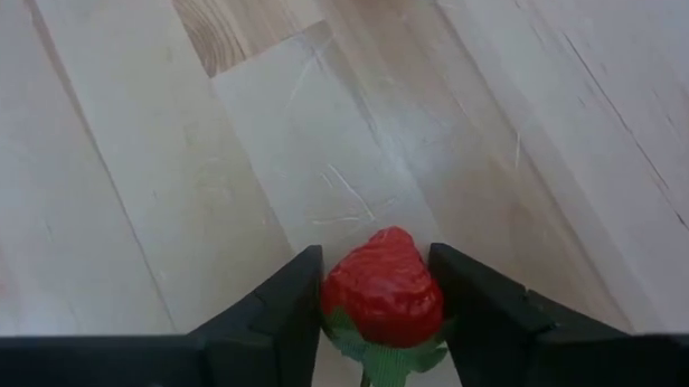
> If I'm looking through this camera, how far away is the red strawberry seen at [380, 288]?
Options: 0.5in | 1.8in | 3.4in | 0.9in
3.4in
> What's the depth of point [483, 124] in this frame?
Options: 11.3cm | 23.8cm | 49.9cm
11.3cm
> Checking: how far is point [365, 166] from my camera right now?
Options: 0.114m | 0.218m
0.114m
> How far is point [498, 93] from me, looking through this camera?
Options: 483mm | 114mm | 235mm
114mm
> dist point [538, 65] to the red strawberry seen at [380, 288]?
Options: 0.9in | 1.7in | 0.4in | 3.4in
3.4in
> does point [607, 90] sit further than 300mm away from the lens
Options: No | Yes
No
